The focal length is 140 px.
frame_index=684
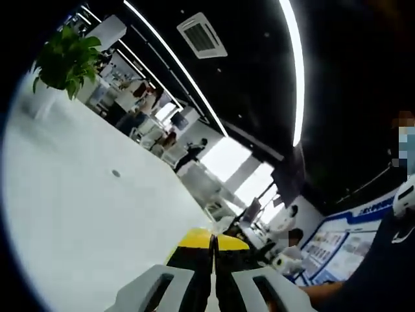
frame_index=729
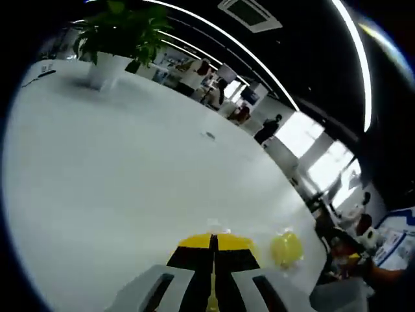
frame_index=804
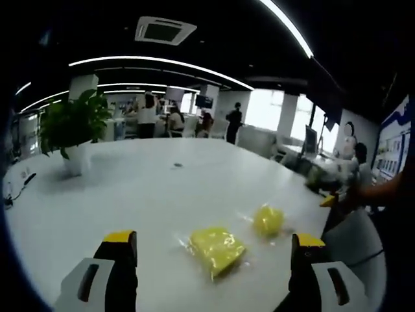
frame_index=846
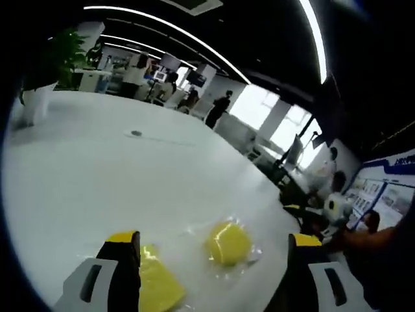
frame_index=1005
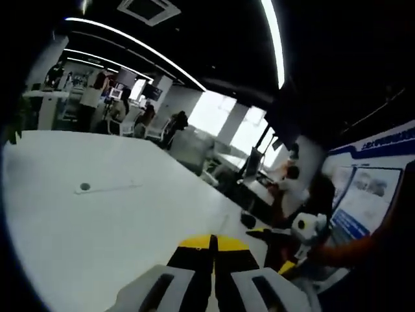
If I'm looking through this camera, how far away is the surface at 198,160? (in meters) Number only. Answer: 1.59
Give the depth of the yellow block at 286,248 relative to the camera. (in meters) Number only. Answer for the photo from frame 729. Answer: 0.20
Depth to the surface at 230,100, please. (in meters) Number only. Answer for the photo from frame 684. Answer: 3.46
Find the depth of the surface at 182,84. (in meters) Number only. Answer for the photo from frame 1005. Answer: 5.35
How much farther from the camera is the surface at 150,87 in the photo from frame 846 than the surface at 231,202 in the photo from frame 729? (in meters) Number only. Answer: 2.31
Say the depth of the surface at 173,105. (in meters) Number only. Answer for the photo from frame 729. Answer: 0.54
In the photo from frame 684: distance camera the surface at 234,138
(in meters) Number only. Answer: 5.70
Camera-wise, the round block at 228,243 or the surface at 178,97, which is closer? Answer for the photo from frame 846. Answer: round block at 228,243
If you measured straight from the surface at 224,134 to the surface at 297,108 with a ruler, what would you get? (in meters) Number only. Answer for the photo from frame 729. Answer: 5.44
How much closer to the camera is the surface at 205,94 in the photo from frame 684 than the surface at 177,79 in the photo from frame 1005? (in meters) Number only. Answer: 0.96
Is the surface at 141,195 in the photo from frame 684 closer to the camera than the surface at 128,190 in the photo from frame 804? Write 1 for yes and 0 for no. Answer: 0
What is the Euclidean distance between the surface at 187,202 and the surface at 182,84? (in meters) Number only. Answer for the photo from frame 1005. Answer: 6.44
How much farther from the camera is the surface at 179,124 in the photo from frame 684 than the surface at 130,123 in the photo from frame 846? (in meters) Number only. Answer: 3.16
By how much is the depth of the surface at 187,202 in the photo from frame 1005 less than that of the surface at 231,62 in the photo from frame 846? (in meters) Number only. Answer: 3.06
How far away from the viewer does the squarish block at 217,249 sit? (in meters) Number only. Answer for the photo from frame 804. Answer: 0.20
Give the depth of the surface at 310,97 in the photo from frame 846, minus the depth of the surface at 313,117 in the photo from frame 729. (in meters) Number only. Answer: -1.15
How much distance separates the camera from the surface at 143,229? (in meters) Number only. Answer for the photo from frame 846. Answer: 0.18
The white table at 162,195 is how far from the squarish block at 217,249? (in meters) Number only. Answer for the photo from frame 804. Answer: 0.24
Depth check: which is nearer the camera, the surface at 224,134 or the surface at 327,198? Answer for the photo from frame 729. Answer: surface at 224,134
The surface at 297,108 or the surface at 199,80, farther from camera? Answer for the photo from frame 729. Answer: surface at 297,108
